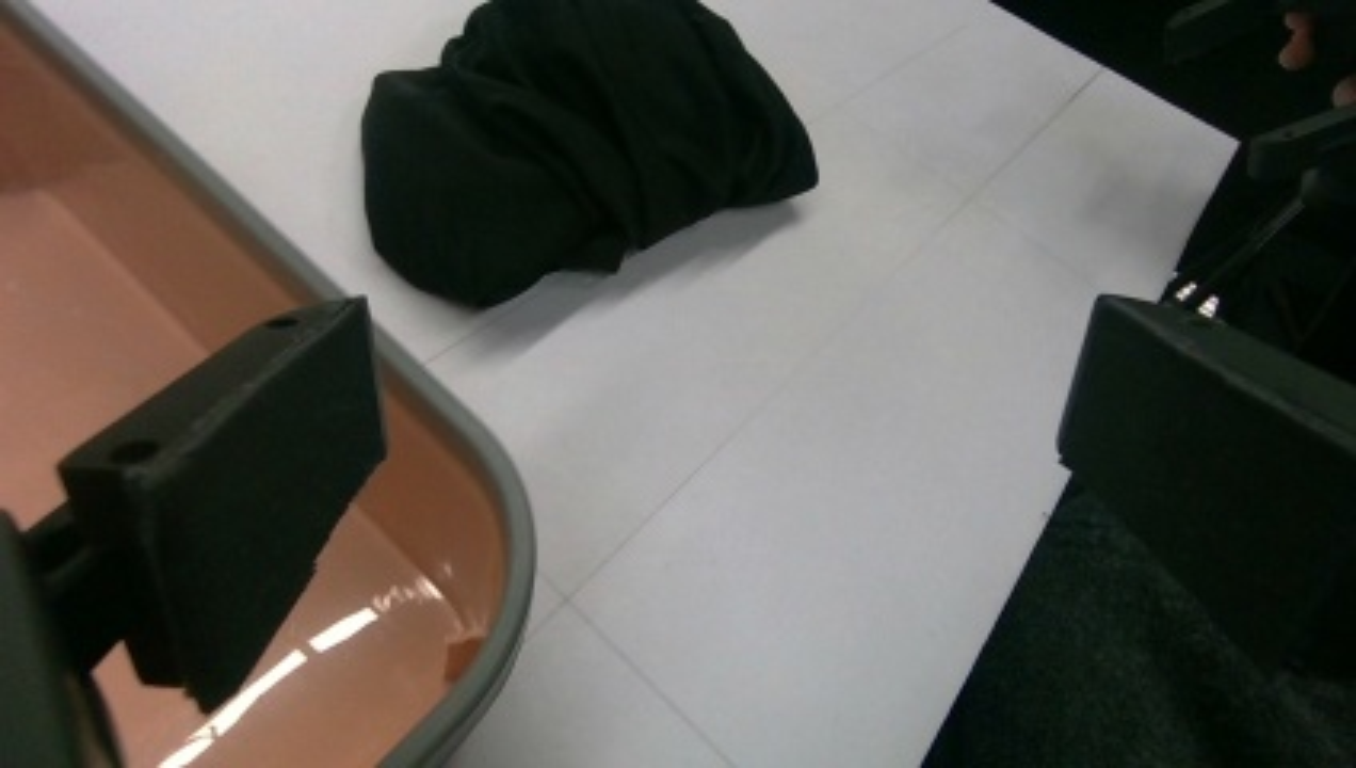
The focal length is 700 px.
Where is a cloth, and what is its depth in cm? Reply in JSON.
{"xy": [593, 136], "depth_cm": 24.7}
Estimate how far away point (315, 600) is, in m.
0.187
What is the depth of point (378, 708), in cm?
17.7
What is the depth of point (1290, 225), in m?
0.902
